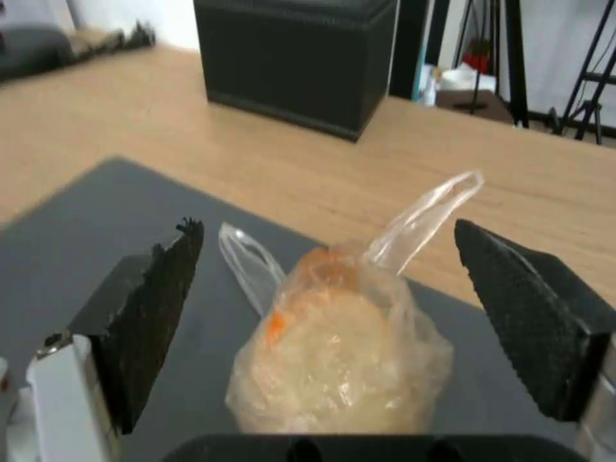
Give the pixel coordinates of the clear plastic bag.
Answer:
(339, 360)

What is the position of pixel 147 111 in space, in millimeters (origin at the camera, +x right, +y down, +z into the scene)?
(-212, -114, 405)

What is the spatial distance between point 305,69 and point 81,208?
0.233 meters

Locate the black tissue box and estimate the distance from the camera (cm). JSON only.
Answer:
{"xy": [295, 58], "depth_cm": 32.6}

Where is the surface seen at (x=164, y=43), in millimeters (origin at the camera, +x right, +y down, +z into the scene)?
(-263, -250, 559)

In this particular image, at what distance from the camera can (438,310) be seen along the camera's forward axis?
0.654 ft

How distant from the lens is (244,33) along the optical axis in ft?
1.112

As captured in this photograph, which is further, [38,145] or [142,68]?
[142,68]

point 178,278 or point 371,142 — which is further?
point 371,142

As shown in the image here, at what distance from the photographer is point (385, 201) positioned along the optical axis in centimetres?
27.5

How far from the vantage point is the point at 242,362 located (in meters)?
0.131

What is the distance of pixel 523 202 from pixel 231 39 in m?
0.320

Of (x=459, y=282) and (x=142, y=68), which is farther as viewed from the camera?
(x=142, y=68)

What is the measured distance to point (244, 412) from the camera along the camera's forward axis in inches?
4.84

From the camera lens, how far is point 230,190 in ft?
0.945

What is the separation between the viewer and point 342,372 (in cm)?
11.5

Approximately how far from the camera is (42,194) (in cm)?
28.8

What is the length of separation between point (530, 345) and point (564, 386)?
12 mm

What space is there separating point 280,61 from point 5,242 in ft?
0.884
